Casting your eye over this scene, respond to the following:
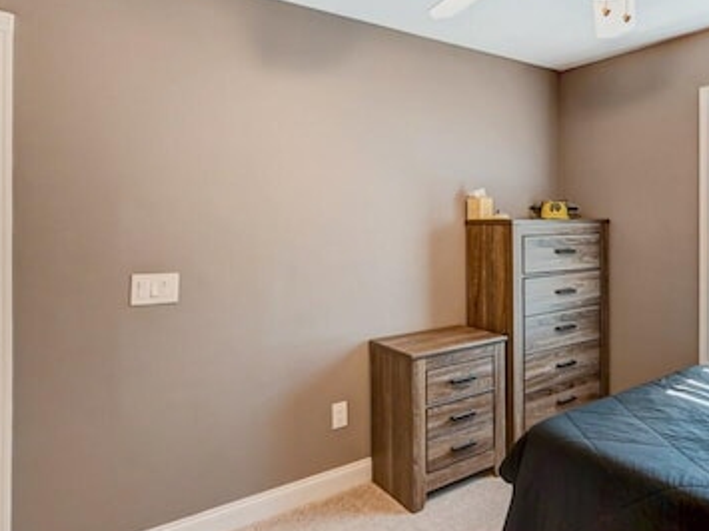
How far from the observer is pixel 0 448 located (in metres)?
2.16

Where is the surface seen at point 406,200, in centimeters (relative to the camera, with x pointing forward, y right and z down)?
(289, 32, -38)

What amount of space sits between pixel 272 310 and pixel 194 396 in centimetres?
49

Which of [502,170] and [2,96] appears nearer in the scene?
[2,96]

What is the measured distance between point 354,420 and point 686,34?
2.90 m

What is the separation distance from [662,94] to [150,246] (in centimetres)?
291

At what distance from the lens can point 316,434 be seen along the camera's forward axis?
276cm

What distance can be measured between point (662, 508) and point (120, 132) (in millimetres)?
2373

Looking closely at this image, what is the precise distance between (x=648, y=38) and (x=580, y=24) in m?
0.55

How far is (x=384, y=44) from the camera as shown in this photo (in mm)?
2738

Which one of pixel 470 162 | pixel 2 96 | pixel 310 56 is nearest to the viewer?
pixel 2 96

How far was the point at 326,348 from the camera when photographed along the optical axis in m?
2.74

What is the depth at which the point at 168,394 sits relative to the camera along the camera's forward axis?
7.98ft

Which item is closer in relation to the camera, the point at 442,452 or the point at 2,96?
the point at 2,96

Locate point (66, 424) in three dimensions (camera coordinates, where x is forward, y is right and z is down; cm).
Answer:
(227, -108, 59)

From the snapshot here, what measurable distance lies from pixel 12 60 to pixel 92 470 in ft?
5.28

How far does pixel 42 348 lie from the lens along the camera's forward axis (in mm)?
2198

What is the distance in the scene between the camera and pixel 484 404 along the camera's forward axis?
275cm

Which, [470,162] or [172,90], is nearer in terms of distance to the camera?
[172,90]

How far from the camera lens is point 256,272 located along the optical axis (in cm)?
255

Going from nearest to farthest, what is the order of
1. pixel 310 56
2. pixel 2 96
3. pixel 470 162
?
1. pixel 2 96
2. pixel 310 56
3. pixel 470 162

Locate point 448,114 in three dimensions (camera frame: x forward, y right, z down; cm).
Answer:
(299, 59, -93)

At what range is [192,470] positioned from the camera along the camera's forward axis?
2507 millimetres
